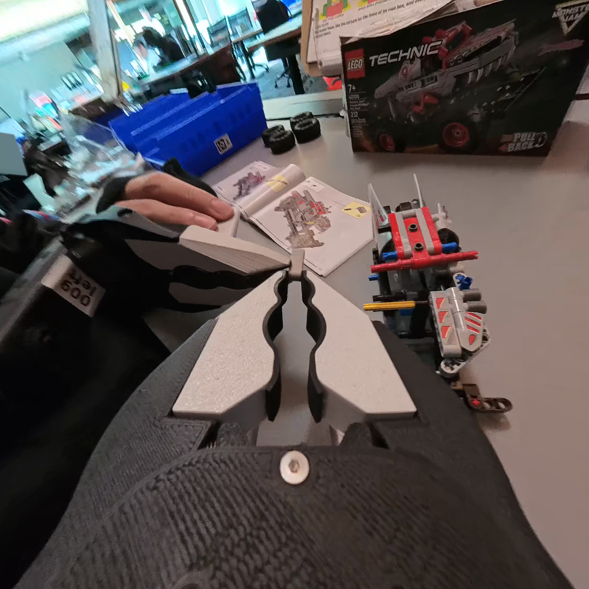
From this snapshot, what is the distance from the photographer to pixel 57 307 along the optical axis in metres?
0.162

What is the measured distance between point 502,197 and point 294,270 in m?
0.273

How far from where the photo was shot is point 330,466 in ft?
0.163

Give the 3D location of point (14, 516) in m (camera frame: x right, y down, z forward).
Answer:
(-0.180, 0.142, 0.159)

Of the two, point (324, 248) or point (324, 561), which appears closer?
point (324, 561)

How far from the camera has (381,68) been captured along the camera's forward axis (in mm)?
326

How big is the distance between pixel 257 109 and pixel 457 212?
55.5 cm

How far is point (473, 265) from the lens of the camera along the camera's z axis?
0.229 metres

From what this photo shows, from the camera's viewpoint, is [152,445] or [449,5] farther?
[449,5]

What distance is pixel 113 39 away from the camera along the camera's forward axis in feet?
3.333

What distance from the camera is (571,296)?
188 mm

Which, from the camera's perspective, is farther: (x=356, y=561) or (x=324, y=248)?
(x=324, y=248)

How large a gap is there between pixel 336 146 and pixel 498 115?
25.4 cm

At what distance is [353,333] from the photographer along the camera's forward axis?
0.290 ft

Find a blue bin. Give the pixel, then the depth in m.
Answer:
(191,127), 0.527 m

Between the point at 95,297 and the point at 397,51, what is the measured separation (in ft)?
1.399

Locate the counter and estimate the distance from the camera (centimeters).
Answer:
[526, 255], 22.0 centimeters

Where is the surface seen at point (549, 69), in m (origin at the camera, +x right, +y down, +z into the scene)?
(0.248, -0.220, 0.241)

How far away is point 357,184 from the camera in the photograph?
37.0 cm
